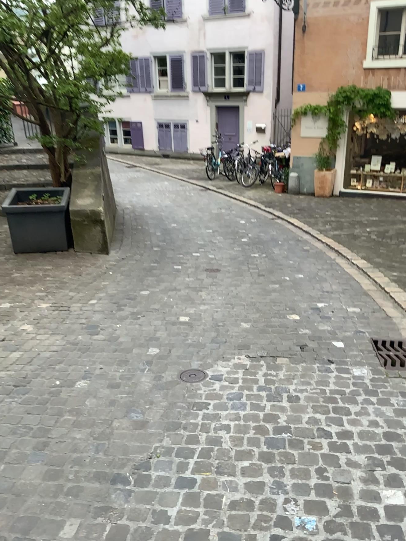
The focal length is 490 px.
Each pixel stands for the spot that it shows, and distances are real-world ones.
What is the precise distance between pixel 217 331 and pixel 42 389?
1.37 m

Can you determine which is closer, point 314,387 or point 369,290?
point 314,387

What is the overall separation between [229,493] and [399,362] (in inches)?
65.7

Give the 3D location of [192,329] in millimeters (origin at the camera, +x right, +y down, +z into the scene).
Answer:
(-82, 462, 3798)

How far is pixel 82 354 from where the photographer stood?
3.37 metres

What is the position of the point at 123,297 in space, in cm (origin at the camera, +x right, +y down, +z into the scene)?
(-74, 25, 454)

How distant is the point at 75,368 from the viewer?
3.18 meters

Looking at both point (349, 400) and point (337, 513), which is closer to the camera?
point (337, 513)

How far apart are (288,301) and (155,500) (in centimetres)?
262

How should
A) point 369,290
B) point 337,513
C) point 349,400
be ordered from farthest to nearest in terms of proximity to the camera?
point 369,290, point 349,400, point 337,513

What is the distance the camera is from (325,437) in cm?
239

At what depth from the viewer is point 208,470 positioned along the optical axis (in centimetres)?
219

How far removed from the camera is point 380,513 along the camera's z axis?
1.92 meters

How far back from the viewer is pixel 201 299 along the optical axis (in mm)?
4469

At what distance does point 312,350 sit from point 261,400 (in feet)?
2.61

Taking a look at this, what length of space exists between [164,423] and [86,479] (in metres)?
0.52

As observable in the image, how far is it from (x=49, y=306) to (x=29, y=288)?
0.65 metres

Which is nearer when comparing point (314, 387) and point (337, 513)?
point (337, 513)

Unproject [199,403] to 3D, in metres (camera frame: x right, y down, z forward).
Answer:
(-0.02, 0.75, 2.74)

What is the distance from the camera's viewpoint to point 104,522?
191cm

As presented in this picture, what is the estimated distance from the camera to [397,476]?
2111 millimetres

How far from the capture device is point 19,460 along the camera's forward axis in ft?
7.51

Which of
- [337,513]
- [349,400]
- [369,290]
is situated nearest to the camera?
[337,513]
